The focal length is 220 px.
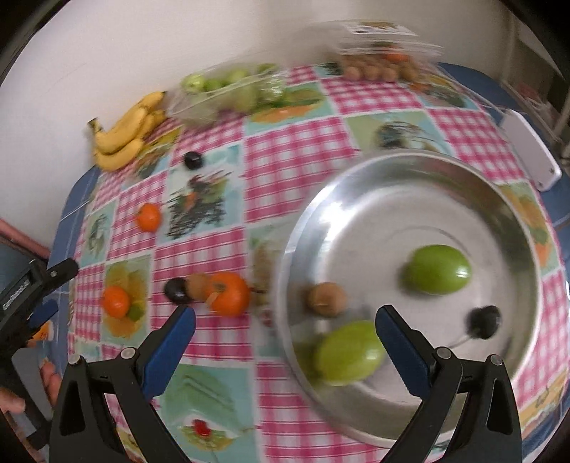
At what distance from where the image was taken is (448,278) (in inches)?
4.54

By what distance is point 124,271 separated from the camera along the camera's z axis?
9.30 inches

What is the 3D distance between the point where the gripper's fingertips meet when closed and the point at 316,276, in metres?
0.047

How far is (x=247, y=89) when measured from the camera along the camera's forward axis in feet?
0.773

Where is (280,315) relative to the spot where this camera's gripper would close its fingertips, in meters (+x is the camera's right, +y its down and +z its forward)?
(-0.003, 0.010, 0.009)

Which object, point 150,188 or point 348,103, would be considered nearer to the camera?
point 348,103

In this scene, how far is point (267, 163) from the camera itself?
22.9 cm

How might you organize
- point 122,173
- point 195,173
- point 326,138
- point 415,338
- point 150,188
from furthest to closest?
point 122,173, point 150,188, point 195,173, point 326,138, point 415,338

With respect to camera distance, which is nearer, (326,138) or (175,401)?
(175,401)

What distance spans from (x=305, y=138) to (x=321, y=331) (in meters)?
0.202

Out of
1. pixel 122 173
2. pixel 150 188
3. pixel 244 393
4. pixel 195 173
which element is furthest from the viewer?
pixel 122 173

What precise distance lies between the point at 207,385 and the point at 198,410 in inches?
1.26

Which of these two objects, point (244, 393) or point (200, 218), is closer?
point (244, 393)

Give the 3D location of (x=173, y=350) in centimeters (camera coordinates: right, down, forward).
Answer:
(-4.8, 4.6, 7.9)

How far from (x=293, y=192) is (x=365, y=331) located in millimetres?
141

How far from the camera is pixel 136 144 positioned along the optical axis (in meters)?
0.319

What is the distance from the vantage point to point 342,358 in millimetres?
116

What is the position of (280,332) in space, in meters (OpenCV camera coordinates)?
(-0.002, 0.057, 0.134)

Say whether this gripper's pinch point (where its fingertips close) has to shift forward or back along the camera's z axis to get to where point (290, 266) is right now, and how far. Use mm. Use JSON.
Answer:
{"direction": "forward", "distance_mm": 23}

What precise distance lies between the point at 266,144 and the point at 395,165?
0.495 feet

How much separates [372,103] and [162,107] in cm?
41.2

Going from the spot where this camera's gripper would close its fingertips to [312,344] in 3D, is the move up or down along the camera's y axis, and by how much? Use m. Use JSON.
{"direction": "down", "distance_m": 0.035}

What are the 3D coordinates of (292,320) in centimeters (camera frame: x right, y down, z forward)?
(0.6, 5.1, 14.2)

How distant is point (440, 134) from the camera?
0.616 feet

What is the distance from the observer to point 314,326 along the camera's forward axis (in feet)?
0.499

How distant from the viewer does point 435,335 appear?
13.0 cm

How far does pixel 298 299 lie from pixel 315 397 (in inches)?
2.78
